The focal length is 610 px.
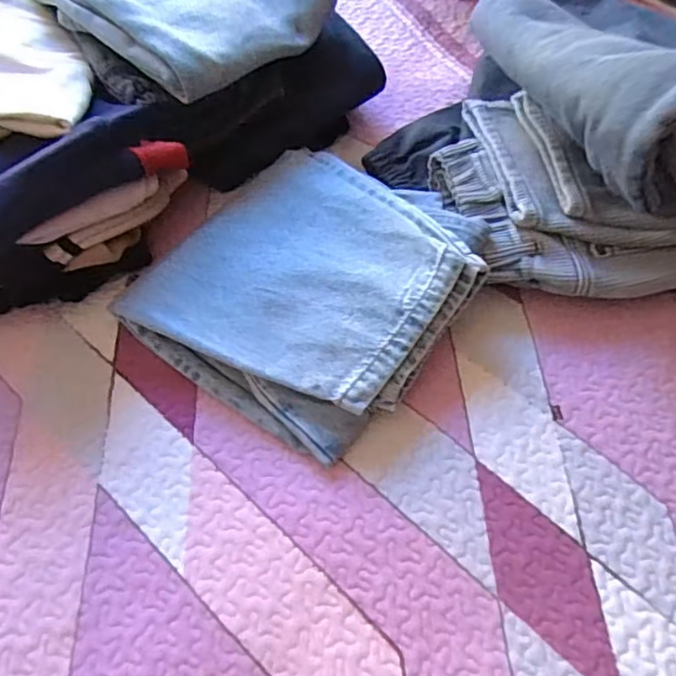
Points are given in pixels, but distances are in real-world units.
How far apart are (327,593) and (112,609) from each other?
14.9 cm

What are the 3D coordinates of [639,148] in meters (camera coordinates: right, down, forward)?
(0.214, -0.134, 0.432)

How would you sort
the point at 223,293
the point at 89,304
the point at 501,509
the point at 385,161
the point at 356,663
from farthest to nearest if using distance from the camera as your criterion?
the point at 385,161
the point at 89,304
the point at 223,293
the point at 501,509
the point at 356,663

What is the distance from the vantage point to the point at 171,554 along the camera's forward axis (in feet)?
1.440

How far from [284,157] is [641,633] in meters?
0.505

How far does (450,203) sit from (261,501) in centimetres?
31.0

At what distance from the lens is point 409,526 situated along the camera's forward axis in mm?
449

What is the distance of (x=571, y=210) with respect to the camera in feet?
1.732

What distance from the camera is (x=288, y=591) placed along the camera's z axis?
0.425 m

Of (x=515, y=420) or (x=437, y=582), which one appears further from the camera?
(x=515, y=420)

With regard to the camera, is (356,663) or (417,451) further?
(417,451)

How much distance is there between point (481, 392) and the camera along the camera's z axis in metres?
0.509

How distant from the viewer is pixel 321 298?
1.632 ft

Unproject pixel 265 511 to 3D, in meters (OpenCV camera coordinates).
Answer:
(-0.054, 0.129, 0.454)

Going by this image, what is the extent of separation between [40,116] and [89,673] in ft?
1.371

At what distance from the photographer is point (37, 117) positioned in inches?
19.45

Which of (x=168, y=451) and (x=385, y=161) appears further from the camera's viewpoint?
(x=385, y=161)

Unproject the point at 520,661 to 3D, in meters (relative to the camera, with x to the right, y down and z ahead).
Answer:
(0.122, 0.216, 0.407)

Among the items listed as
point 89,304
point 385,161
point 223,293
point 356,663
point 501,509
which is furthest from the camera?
point 385,161

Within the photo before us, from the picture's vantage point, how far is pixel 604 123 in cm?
44.7

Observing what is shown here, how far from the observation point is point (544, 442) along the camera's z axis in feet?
1.602

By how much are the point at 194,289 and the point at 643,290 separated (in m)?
0.384

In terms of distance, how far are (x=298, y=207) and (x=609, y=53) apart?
276 mm
